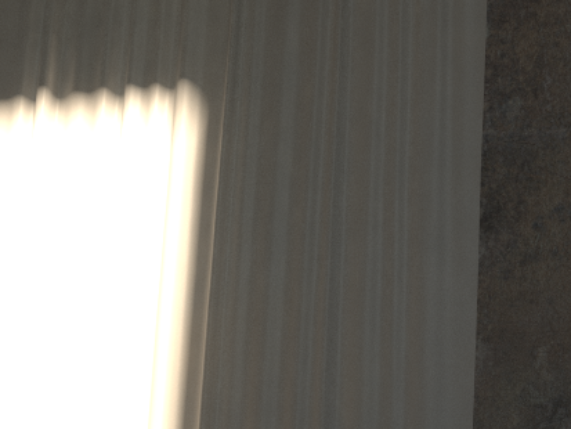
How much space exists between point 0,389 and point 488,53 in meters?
3.74

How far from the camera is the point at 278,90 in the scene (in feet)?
25.6

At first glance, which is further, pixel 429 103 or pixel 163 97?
pixel 163 97

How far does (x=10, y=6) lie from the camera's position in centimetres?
871

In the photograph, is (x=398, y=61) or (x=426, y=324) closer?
(x=426, y=324)

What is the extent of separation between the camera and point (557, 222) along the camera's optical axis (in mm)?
7176

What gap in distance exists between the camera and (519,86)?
752 cm

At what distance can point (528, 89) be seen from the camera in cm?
749

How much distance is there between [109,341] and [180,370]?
0.52 m

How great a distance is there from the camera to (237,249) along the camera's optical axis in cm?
756

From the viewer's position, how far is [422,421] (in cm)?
685

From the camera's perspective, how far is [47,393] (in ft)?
25.1

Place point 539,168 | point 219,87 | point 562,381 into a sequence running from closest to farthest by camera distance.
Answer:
1. point 562,381
2. point 539,168
3. point 219,87

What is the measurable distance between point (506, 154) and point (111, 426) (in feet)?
9.54

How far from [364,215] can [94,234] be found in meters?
1.80

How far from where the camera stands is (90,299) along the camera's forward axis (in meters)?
7.78

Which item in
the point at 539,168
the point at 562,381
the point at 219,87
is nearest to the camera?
the point at 562,381

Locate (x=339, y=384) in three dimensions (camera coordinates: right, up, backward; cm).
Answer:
(32, -99, -711)

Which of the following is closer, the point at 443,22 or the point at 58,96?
the point at 443,22

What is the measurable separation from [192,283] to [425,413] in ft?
5.62

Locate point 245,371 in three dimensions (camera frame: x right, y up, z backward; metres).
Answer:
(-0.24, -0.95, -7.31)

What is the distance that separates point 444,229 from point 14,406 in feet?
9.60

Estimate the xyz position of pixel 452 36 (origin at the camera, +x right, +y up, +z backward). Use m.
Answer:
(1.00, 1.05, -7.60)
